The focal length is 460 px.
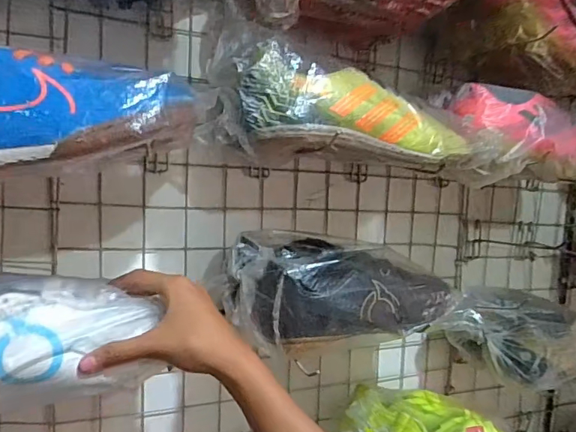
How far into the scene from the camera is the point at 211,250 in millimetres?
594

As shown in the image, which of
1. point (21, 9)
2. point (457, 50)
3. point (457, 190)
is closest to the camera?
point (21, 9)

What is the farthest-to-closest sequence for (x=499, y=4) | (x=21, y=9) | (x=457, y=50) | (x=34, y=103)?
(x=457, y=50) > (x=499, y=4) > (x=21, y=9) > (x=34, y=103)

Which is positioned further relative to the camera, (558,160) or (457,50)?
(457,50)

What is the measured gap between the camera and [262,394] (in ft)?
1.10

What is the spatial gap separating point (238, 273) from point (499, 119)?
1.179 ft

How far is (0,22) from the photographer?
480 mm

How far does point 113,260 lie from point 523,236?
0.67 m

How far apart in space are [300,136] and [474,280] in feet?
1.60

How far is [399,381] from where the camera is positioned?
73.1cm

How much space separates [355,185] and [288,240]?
168 millimetres

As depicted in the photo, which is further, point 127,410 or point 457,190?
point 457,190

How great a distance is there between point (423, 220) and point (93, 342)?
1.698 feet

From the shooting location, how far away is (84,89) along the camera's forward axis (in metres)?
0.33

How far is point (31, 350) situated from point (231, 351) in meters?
0.15

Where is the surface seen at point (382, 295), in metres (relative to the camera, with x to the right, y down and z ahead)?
(0.102, 0.086, 0.498)

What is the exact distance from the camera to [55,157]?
1.054ft

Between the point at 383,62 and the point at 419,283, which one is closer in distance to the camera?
the point at 419,283

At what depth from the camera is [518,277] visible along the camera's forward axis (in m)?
0.83

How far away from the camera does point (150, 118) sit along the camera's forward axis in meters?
0.33

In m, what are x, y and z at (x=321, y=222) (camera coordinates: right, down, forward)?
(0.047, 0.010, 0.654)

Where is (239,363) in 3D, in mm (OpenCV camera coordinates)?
(-36, 110, 343)

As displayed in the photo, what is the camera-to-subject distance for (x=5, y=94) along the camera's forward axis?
324 mm
